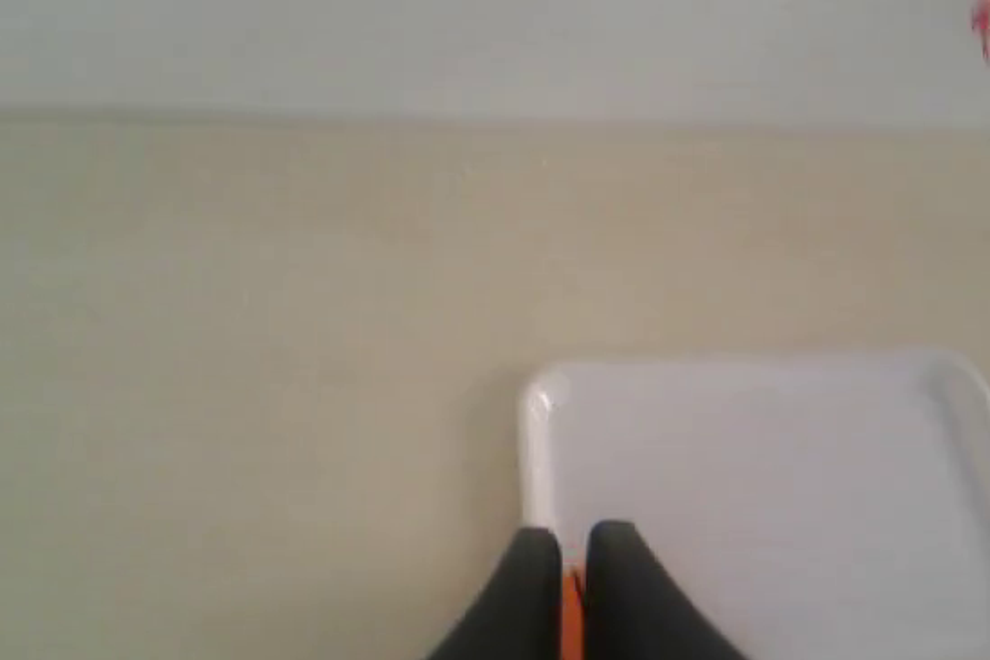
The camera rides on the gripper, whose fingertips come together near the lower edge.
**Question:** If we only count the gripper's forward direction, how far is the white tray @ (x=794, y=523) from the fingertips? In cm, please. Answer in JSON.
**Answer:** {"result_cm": 31.3}

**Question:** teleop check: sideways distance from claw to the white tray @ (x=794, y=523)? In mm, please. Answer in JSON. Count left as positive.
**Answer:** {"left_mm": -114}

